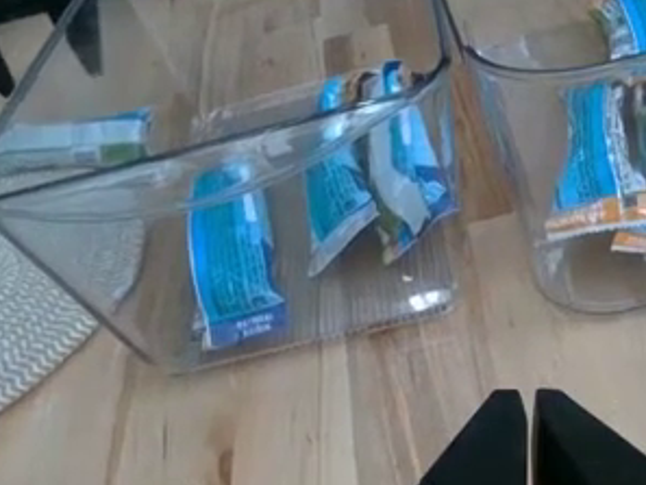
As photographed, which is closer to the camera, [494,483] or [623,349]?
[494,483]

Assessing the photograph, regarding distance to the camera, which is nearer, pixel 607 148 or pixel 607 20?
pixel 607 148

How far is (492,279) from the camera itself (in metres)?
0.28

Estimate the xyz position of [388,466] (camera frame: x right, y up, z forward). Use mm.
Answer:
(22, -74, 228)

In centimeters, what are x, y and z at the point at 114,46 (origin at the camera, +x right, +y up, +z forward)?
(-10.6, 10.2, 40.2)

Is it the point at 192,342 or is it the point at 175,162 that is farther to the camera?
the point at 192,342

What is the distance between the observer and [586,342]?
0.779ft

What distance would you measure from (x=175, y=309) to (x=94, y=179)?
0.06 metres

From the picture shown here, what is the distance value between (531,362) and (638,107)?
9.7 centimetres

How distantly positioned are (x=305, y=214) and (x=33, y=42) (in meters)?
0.50

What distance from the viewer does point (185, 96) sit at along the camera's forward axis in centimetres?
48.0

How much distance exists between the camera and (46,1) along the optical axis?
19.85 inches

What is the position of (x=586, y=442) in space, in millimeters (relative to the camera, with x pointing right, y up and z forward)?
(31, -23, 77)

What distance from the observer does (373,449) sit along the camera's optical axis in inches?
9.25

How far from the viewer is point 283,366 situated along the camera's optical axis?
278mm

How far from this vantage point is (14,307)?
1.190ft

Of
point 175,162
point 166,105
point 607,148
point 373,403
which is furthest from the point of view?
point 166,105

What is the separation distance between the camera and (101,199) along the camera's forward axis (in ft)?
0.77

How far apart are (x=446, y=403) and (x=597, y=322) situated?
2.46 inches

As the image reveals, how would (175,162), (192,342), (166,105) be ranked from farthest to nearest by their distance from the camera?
(166,105) > (192,342) > (175,162)

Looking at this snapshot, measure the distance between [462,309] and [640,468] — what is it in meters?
0.20

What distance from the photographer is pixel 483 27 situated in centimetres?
44.6
